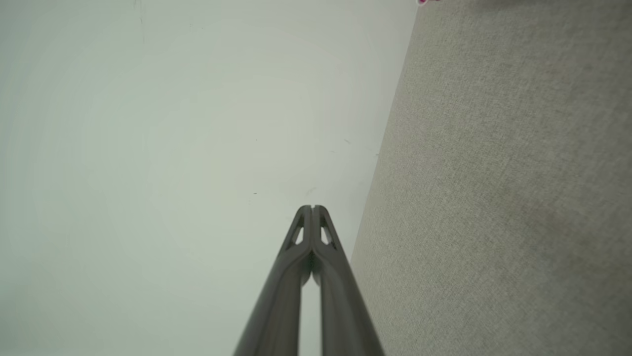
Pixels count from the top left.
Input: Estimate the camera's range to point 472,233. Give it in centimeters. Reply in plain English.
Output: Point 472,233 has a depth from the camera of 16.1 centimetres.
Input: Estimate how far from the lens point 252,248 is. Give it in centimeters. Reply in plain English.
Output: Measured from the camera, point 252,248 is 79.9 centimetres away.
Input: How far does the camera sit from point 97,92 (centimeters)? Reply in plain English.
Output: In camera coordinates, point 97,92 has a depth of 53.9 centimetres.
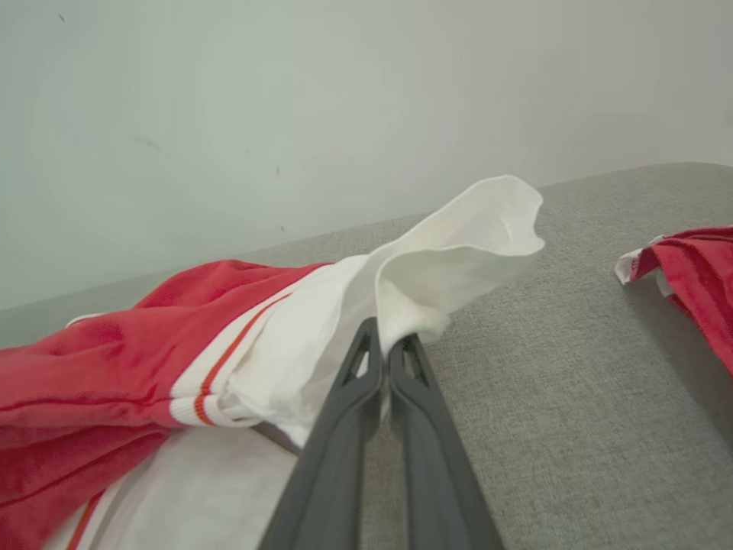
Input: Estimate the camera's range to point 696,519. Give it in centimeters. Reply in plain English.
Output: Point 696,519 has a depth from the camera of 10.4 centimetres.
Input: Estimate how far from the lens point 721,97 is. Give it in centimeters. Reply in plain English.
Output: Measured from the camera, point 721,97 is 51.3 centimetres away.
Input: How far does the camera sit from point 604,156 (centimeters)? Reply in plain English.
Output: In camera coordinates, point 604,156 has a depth of 56.4 centimetres.
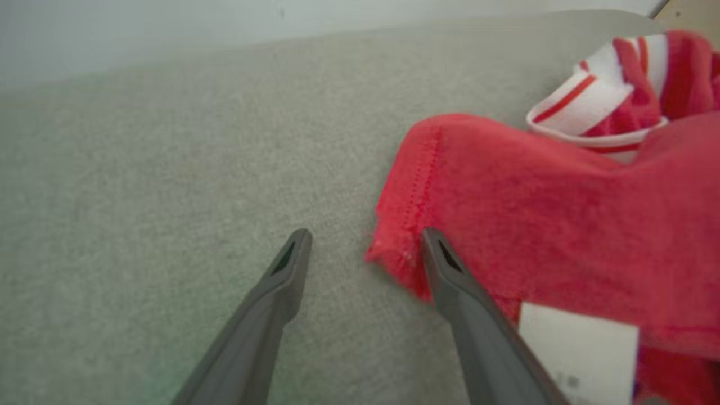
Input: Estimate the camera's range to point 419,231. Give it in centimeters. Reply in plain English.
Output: Point 419,231 has a depth from the camera of 10.3 centimetres.
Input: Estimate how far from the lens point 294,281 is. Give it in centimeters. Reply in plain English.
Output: Measured from the camera, point 294,281 is 8.1 centimetres away.
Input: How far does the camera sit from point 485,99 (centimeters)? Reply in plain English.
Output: In camera coordinates, point 485,99 has a depth of 17.5 centimetres.
